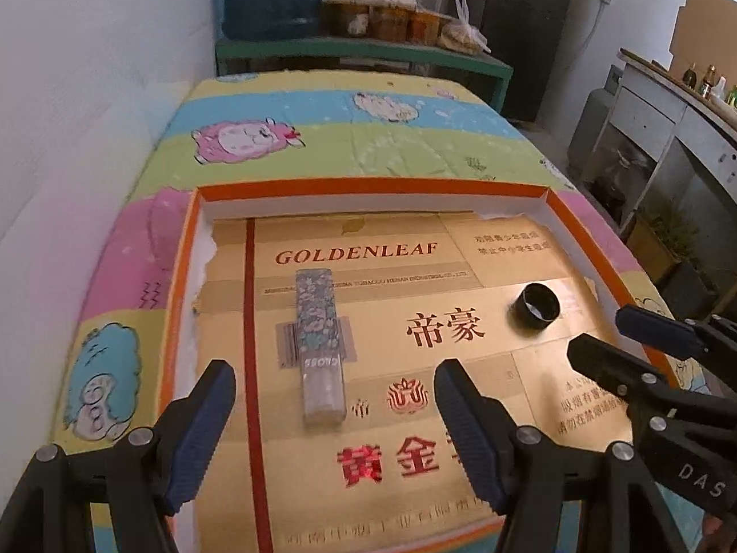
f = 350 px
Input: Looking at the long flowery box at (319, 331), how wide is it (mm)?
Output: 22 mm
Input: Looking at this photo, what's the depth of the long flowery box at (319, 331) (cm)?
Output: 16.9 cm
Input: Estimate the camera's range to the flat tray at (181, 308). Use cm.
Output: 17.5 cm
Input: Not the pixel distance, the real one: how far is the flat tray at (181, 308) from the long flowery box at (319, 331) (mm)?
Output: 75 mm
